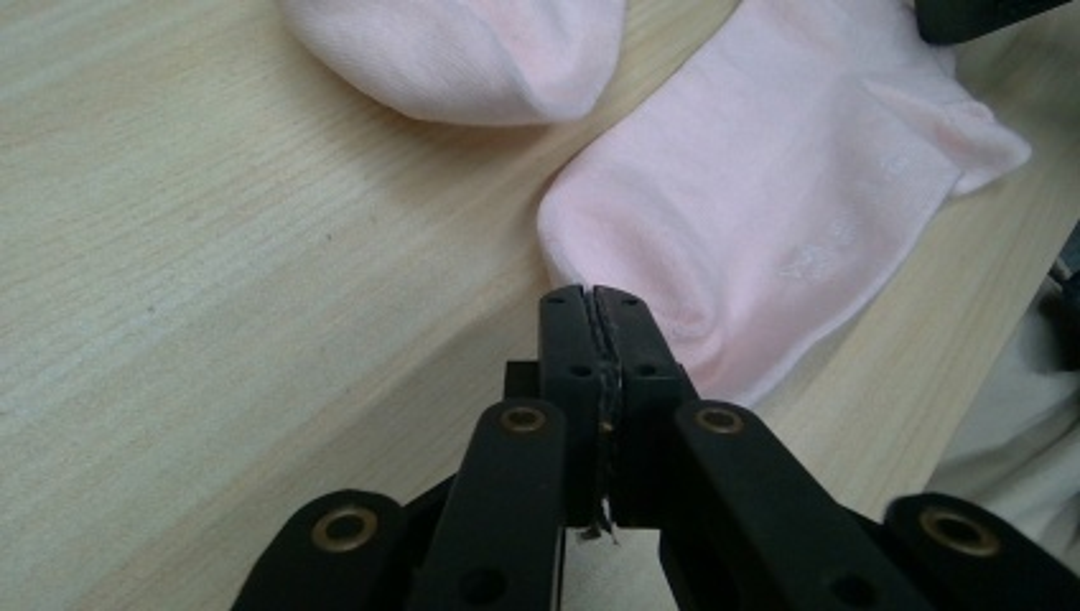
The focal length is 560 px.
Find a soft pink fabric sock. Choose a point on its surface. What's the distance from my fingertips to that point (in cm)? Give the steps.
Where the fingertips would meet: pixel (587, 342), depth: about 11.4 cm
Soft pink fabric sock: pixel (745, 207), depth: about 14.2 cm
Forward = object depth - fingertip depth = 14.2 - 11.4 = 2.8 cm
Right of the fingertips: about 4.3 cm
Down from the fingertips: about -3.3 cm
Straight-line distance = sqrt(forward^2 + right^2 + down^2) = sqrt(2.8^2 + 4.3^2 + (-3.3)^2) = 6.1 cm
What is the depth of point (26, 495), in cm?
8.8
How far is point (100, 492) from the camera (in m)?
0.090
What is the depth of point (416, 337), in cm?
11.2
